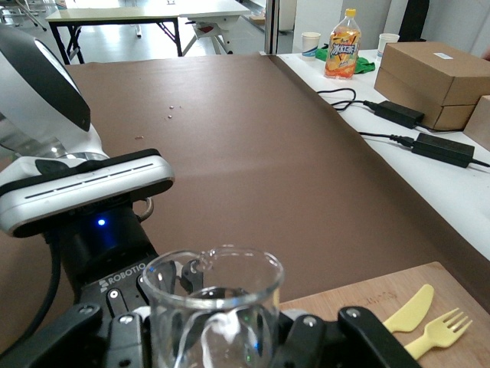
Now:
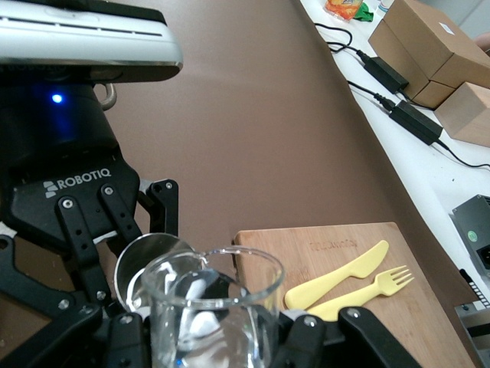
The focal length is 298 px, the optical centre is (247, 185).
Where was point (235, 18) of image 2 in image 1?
[244, 113]
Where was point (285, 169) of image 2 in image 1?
[309, 235]
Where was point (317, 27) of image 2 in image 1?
[320, 95]
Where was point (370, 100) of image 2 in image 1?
[387, 142]
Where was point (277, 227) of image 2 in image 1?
[310, 294]
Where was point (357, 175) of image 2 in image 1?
[387, 221]
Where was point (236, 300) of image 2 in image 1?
moved
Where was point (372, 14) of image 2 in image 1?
[373, 63]
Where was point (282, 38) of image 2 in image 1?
[288, 116]
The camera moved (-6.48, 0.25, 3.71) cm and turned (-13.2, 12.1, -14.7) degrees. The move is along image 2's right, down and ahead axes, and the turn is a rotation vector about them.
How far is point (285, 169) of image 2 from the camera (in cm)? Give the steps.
In image 1: (309, 235)
Lens distortion: small
Corrected for the turn = (309, 235) rotated by (13.2, -12.1, 14.7) degrees = (240, 172)
Shift in x = 240 - 285 = -45 px
Pixels from centre = 240 - 247 = -7 px
Depth = (focal length · move right - pixels from centre · move ahead) / shift = (298 · (-6.48) - (-7) · 3.71) / (-45) = (-1931.04 - (-25.97)) / (-45) = -1905.07 / (-45) = 42.3 cm
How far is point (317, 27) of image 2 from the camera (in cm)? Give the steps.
In image 1: (320, 95)
Lens distortion: small
Corrected for the turn = (320, 95) rotated by (13.2, -12.1, 14.7) degrees = (290, 34)
Shift in x = 290 - 317 = -27 px
Pixels from centre = 290 - 247 = 43 px
Depth = (focal length · move right - pixels from centre · move ahead) / shift = (298 · (-6.48) - 43 · 3.71) / (-27) = (-1931.04 - 159.53) / (-27) = -2090.57 / (-27) = 77.4 cm
